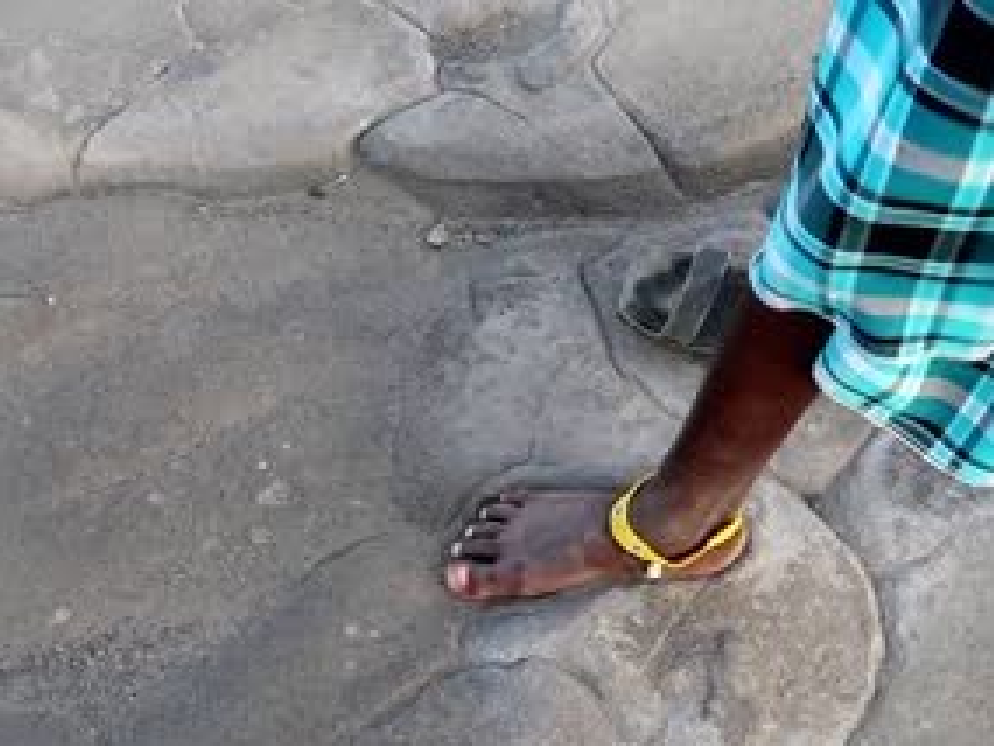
What's the z-distance of the yellow beaded anklet @ column 649, row 551 from the camera? A rough figure will do. -> Looks like 1.9 m.
Quick one: is the yellow beaded anklet @ column 649, row 551 under 0.2 m wide? -> yep
